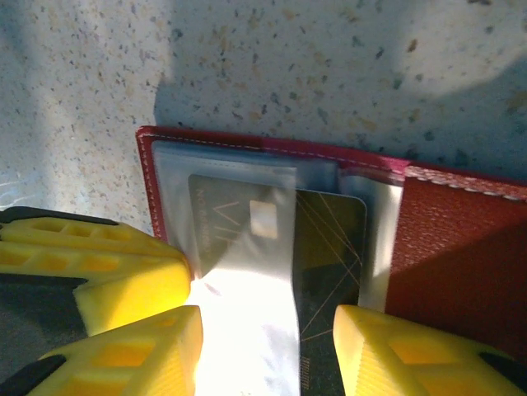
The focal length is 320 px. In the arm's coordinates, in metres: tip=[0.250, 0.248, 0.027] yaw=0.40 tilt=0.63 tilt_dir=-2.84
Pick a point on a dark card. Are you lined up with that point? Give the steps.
Dark card: at (329, 239)
Going straight down, the gripper lands at: (284, 306)
Error right in the picture: about 0.013 m
Error up in the picture: about 0.027 m
Picture right, in the arm's axes = (cos(yaw), sin(yaw)) = (cos(0.40), sin(0.40)) = (0.921, 0.389)
Picture up, in the arm's axes = (-sin(yaw), cos(yaw)) = (-0.389, 0.921)
Move = error right * picture right + error up * picture up = 0.013 * (0.921, 0.389) + 0.027 * (-0.389, 0.921) = (0.001, 0.030) m
Target = tip + move = (0.250, 0.248) + (0.001, 0.030) = (0.251, 0.278) m
Distance to move = sqrt(0.001^2 + 0.030^2) = 0.030 m
Lined up (within 0.02 m)? 0.030 >= 0.02, so no
